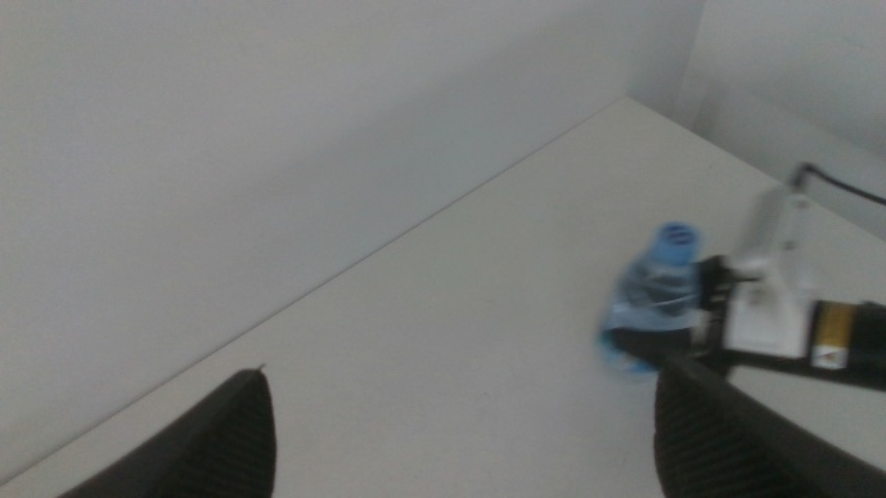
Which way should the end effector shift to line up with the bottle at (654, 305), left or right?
right

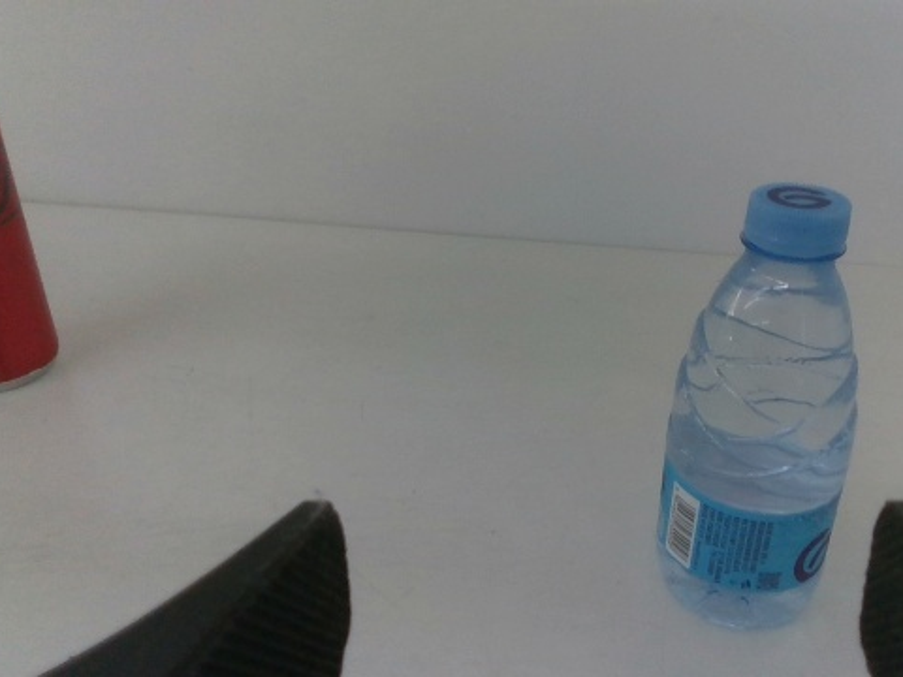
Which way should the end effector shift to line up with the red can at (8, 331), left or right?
left

